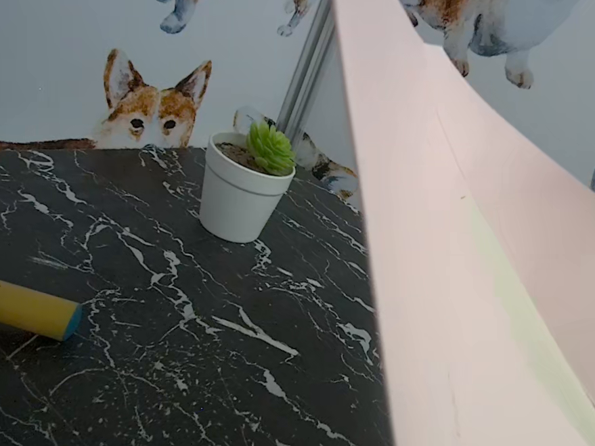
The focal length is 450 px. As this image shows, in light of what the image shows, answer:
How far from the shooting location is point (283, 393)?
1.226 ft

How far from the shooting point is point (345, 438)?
354mm

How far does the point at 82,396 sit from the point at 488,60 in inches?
23.68

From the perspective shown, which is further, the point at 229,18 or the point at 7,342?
the point at 229,18

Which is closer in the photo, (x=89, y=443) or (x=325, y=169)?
(x=89, y=443)

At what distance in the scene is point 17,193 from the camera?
1.563 feet

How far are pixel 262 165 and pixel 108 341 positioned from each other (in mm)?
217

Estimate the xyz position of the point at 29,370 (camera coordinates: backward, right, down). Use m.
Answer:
(-0.331, -0.160, 0.089)

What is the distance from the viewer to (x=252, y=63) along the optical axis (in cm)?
73.0

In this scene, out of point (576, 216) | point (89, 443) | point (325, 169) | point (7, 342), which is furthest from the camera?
point (325, 169)

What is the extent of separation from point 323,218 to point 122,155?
24.6cm

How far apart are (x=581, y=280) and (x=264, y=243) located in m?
0.436

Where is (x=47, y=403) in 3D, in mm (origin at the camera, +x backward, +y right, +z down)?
(-315, -144, 104)

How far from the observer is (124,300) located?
407mm

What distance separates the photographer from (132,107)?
63.8 cm

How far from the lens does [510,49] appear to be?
608 millimetres

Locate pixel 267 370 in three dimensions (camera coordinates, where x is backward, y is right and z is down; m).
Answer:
(-0.388, -0.022, 0.115)

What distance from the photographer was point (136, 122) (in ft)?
2.140

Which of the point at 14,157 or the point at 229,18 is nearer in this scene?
the point at 14,157

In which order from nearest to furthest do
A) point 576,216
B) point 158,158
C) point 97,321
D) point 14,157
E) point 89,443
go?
point 576,216 → point 89,443 → point 97,321 → point 14,157 → point 158,158

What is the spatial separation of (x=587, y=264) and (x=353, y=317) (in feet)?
1.220

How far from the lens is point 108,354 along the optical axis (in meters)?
0.358

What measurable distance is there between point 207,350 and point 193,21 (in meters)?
0.409
